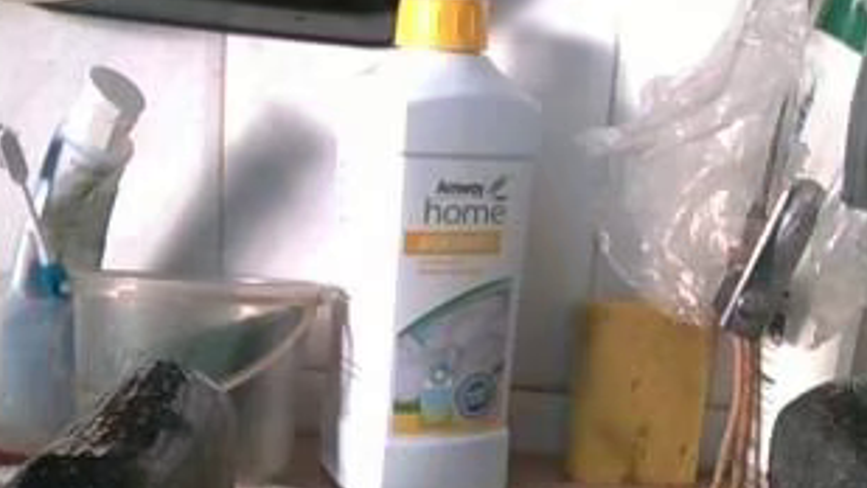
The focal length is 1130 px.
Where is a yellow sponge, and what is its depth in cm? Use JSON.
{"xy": [641, 363], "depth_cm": 55.2}
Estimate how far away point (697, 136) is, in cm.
47.6
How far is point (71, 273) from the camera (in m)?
0.542
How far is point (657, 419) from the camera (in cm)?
55.9
